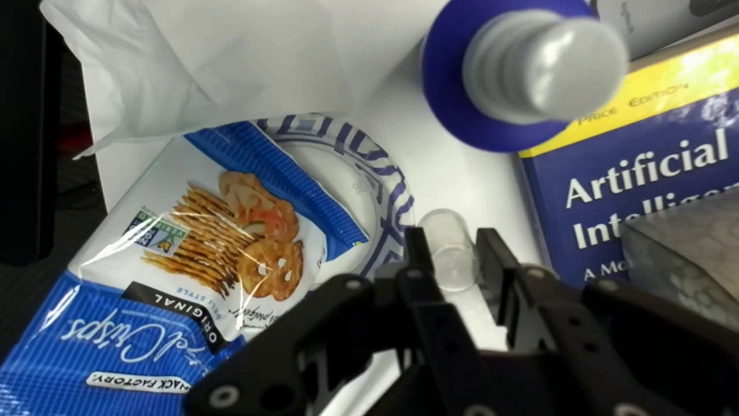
Compute the depth of the dark blue book at pixel [652, 174] in camera coordinates. (Unit: centimeters) Round it.
Answer:
22
How much distance separates the camera from the patterned bowl, in centimeters? Round it.
Answer:
24
Point to the blue snack bag, then give the depth in centimeters.
Answer:
[219, 249], 23 centimeters
